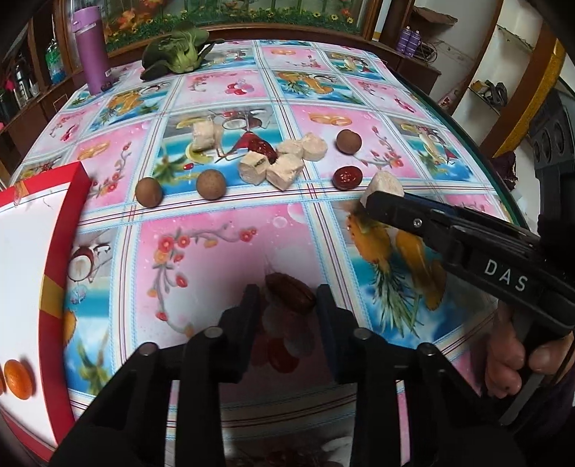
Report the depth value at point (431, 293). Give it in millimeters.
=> About 138 mm
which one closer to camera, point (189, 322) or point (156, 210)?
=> Point (189, 322)
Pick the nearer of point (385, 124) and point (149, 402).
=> Point (149, 402)
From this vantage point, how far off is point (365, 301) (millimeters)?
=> About 131 mm
